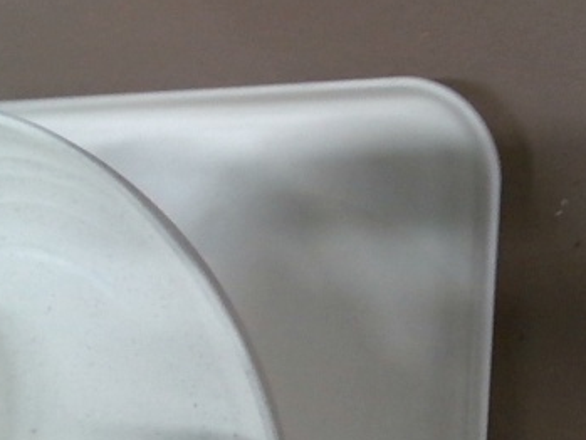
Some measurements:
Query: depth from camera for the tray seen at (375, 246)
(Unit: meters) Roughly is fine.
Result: roughly 0.23 m
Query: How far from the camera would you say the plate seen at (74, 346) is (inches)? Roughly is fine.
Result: roughly 7 in
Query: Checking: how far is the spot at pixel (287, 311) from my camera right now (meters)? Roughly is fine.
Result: roughly 0.26 m
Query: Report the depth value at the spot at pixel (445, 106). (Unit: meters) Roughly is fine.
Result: roughly 0.22 m
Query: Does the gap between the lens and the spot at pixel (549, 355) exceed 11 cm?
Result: yes
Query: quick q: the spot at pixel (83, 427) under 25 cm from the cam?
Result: yes
